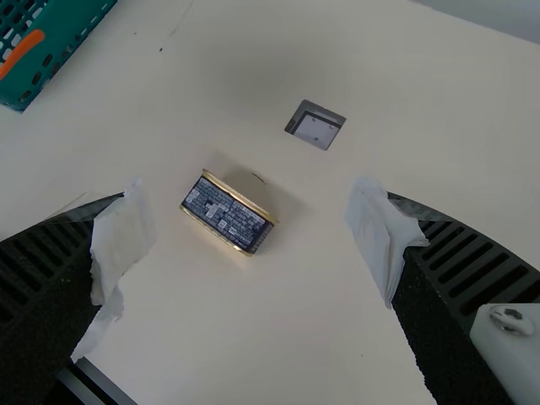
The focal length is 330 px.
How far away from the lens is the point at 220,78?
45.8 cm

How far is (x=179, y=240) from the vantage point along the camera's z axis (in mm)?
400

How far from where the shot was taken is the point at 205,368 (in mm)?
355

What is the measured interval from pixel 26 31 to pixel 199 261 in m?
0.389

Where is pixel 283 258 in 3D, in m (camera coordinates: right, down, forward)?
(0.015, 0.064, 0.378)

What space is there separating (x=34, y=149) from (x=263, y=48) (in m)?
0.356

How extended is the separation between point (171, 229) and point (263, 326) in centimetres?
15.9

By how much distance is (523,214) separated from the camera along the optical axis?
1.162ft

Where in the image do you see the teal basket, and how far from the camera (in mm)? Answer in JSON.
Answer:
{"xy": [52, 61], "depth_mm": 486}

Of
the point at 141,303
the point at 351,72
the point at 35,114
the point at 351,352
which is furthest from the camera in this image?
the point at 35,114

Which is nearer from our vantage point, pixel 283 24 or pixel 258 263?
pixel 258 263

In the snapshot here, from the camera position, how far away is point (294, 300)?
36.3 cm

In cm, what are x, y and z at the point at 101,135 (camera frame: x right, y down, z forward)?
(-23.6, -9.3, 45.8)

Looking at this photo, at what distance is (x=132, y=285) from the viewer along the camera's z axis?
1.285ft

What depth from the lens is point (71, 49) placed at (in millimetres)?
501

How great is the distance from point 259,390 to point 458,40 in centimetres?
48.4

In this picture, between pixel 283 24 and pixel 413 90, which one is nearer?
pixel 413 90

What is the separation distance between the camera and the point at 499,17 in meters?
0.441
